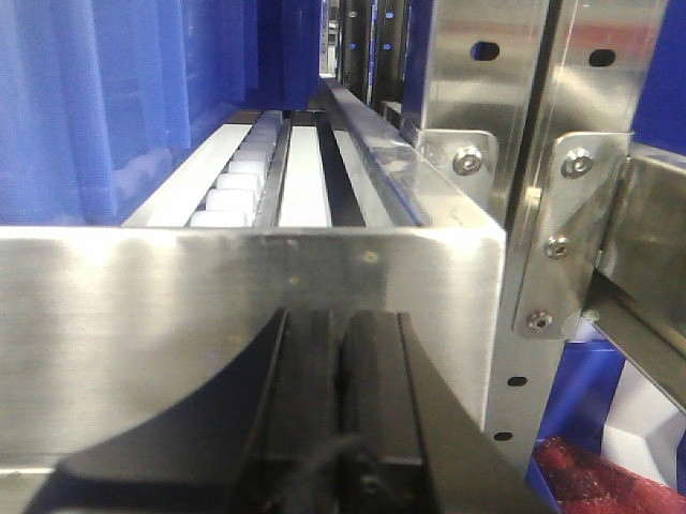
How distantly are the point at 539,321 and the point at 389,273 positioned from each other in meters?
0.228

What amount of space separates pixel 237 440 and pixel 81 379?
90 mm

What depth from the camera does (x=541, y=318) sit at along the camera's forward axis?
31.3 centimetres

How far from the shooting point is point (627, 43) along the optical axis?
0.790 ft

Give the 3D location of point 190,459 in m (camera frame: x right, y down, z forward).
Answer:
(-0.016, 0.026, 0.062)

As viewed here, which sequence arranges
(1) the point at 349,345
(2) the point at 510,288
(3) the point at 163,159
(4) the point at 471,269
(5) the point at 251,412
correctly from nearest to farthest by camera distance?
1. (5) the point at 251,412
2. (1) the point at 349,345
3. (4) the point at 471,269
4. (3) the point at 163,159
5. (2) the point at 510,288

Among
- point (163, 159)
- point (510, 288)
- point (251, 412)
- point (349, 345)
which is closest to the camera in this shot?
point (251, 412)

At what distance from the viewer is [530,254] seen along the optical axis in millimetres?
294

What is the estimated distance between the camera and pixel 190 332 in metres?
0.128

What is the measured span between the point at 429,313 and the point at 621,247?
0.206 metres

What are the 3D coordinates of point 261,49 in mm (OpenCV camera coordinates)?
(-71, -189, 544)

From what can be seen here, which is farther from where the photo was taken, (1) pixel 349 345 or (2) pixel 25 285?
(2) pixel 25 285

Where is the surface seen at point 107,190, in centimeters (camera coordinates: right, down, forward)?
(-7.1, -1.4, 16.9)

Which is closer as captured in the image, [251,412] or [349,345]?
[251,412]

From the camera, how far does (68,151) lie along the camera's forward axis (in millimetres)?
156

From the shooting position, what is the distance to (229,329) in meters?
0.124

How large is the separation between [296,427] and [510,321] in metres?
0.265

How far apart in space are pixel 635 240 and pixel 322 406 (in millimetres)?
249

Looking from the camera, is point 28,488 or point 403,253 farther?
point 28,488

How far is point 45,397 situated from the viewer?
140 millimetres

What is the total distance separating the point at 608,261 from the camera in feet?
0.967

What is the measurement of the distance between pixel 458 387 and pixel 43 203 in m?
0.127

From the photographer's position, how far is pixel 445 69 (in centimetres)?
23.7
